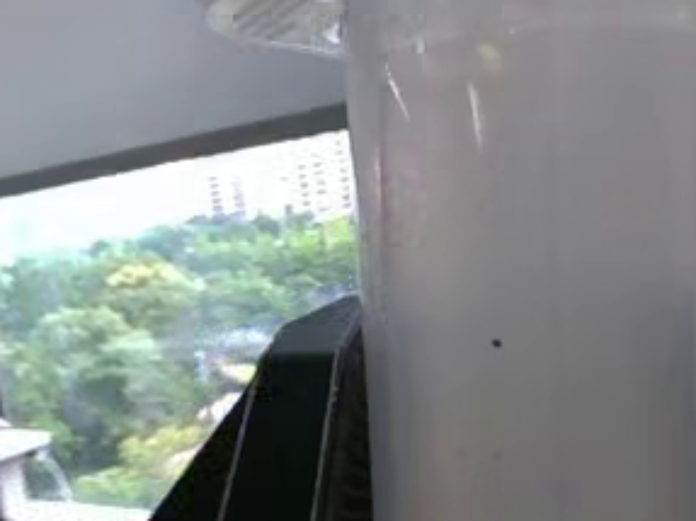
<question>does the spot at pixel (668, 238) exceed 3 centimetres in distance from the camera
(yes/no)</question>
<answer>yes</answer>
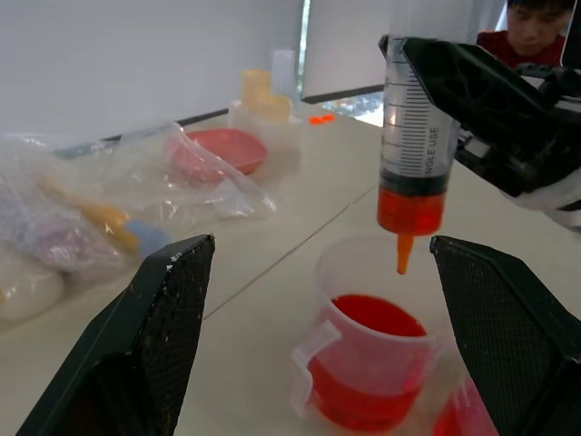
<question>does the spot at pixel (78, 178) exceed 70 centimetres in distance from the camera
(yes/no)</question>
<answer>no</answer>
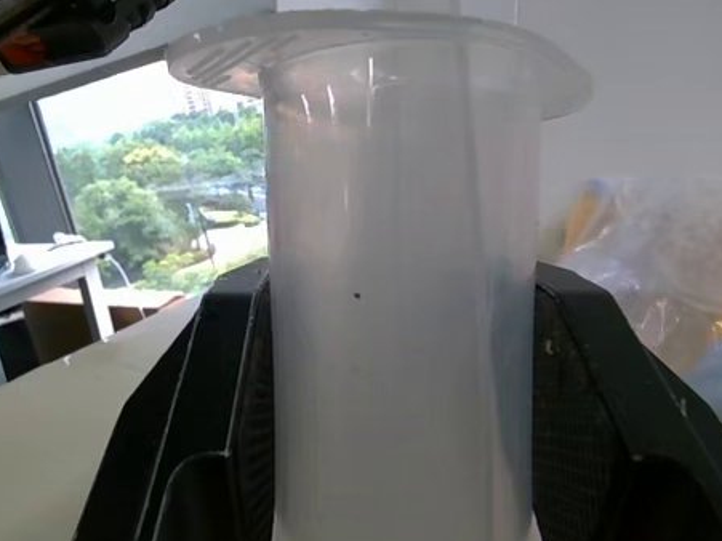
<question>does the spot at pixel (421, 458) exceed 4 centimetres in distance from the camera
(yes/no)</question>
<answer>yes</answer>
